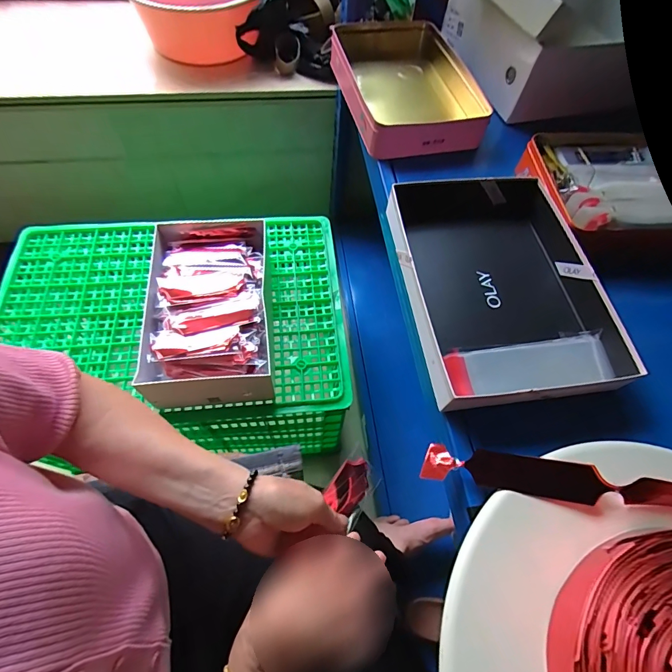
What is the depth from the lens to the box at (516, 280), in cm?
48.4
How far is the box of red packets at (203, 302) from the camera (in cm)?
68.5
